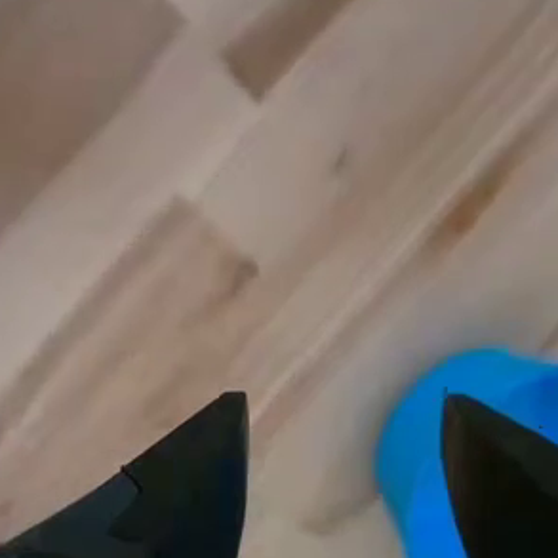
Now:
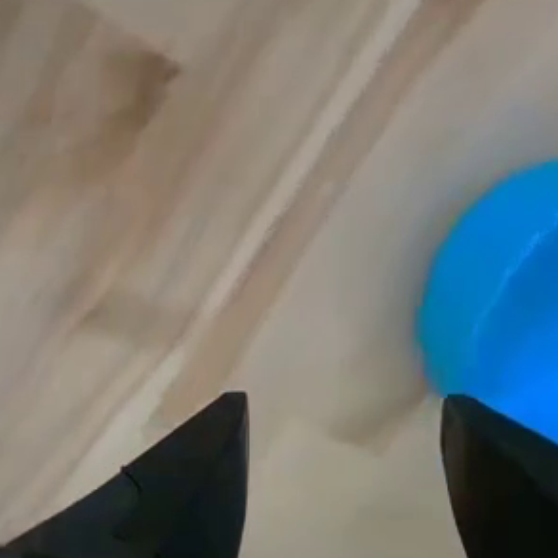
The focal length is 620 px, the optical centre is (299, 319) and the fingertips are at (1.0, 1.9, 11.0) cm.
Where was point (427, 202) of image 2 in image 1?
[397, 368]
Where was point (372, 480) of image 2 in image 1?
out of view
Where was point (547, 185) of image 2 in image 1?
[478, 373]
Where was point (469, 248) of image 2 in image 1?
[424, 405]
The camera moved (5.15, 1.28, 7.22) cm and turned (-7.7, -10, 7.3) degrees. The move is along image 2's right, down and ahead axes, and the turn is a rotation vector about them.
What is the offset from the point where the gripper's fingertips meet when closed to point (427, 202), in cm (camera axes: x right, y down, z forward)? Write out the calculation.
Same point in image 1: (397, 368)
Lens distortion: small
With the camera's turn undone = (397, 368) rotated by (7.7, 10, -7.3) degrees = (512, 264)
Disparity in x = 512 − 427 = 85 px
Pixels from centre = 512 − 299 = 213 px
Depth = (focal length × move right − pixels from centre × move ahead) ÷ disparity = (620 × 5.15 − 213 × 7.22) ÷ 85 = (3193 − 1537.86) ÷ 85 = 1655.14 ÷ 85 = 19.5 cm
Right of the camera = (x − centre x) × depth ÷ focal length = (427 − 299) × 19.5 ÷ 620 = 4.0 cm
Down from the camera = (y − centre y) × depth ÷ focal length = (202 − 319) × 19.5 ÷ 620 = -3.7 cm
Offset = (right, down, depth) − fingertips = (4.0, -3.7, 19.5) − (1.0, 1.9, 11.0) = (3.0, -5.6, 8.5) cm
If I closed now, would that point be between the fingertips? no
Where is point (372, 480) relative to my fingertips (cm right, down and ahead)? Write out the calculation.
Same point in image 1: out of view, so can't triangulate
Depth ≈ 24.1 cm
Right of the camera = (x − centre x) × depth ÷ focal length = (372 − 299) × 24.1 ÷ 620 = 2.8 cm
Down from the camera = (y − centre y) × depth ÷ focal length = (480 − 319) × 24.1 ÷ 620 = 6.3 cm
Offset = (right, down, depth) − fingertips = (2.8, 6.3, 24.1) − (1.0, 1.9, 11.0) = (1.8, 4.4, 13.1) cm
If I closed now, would that point be between the fingertips? no
